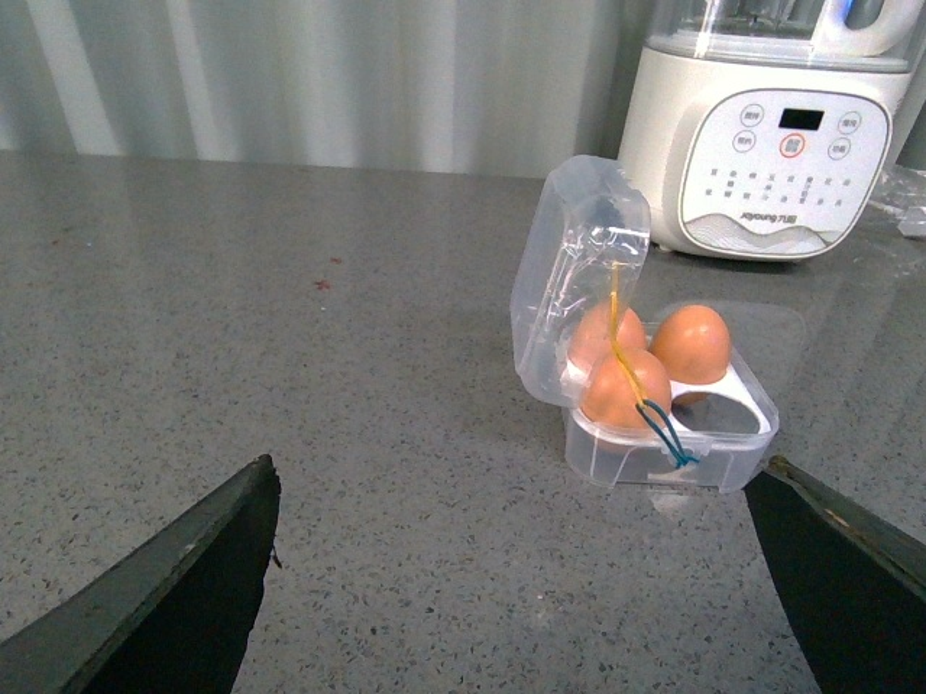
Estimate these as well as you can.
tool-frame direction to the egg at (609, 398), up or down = down
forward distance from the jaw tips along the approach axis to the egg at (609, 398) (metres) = 0.136
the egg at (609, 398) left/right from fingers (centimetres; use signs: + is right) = 5.7
